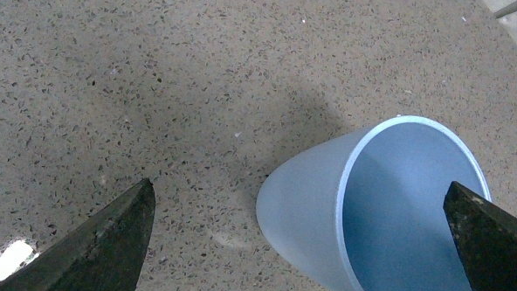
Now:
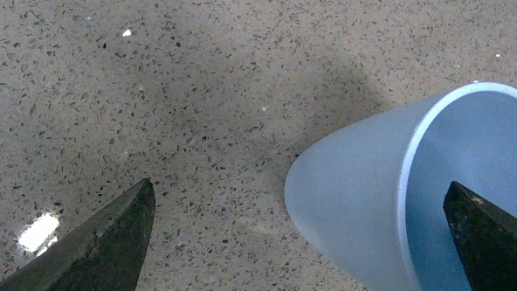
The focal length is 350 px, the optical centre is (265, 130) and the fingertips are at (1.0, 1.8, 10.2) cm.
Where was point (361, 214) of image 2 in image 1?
[313, 227]
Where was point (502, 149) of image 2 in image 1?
[433, 169]
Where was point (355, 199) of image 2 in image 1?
[310, 215]
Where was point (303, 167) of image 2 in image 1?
[271, 186]
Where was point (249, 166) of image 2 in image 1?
[224, 186]
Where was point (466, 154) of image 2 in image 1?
[406, 170]
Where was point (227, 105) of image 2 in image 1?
[204, 132]
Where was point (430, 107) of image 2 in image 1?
[362, 136]
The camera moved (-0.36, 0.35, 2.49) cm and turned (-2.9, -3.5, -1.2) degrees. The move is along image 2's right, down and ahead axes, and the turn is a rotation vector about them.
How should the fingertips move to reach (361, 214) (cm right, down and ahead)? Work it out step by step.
Same point in image 1: (313, 227)
Lens distortion: small
Without the rotation = (313, 227) rotated by (2.9, 3.5, 1.2) degrees = (332, 210)
Disparity in x = 332 - 361 = -29 px
Pixels from centre = 332 - 265 = 67 px
Depth = (focal length · move right - pixels from centre · move ahead) / disparity = (350 · (-0.36) - 67 · 2.49) / (-29) = (-126 - 166.83) / (-29) = -292.83 / (-29) = 10.1 cm
Right of the camera = (x - centre x) · depth / focal length = (361 - 265) · 10.1 / 350 = 2.8 cm
Down from the camera = (y - centre y) · depth / focal length = (214 - 130) · 10.1 / 350 = 2.4 cm
From the fingertips = (right, down, depth) - fingertips = (2.8, 2.4, 10.1) - (1.0, 1.8, 10.2) = (1.8, 0.6, -0.1) cm
Between the fingers? yes
